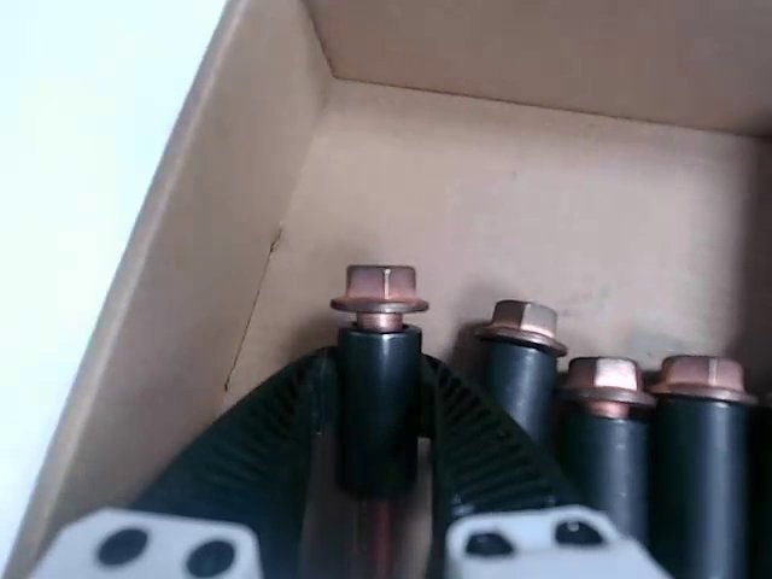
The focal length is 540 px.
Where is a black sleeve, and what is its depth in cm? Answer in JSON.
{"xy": [376, 416], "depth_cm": 12.1}
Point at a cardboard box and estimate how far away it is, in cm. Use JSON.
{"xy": [241, 253], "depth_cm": 14.8}
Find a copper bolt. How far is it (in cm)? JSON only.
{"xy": [379, 290], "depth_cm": 12.4}
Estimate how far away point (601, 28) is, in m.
0.133
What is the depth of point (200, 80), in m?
0.120
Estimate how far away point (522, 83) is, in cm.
15.8
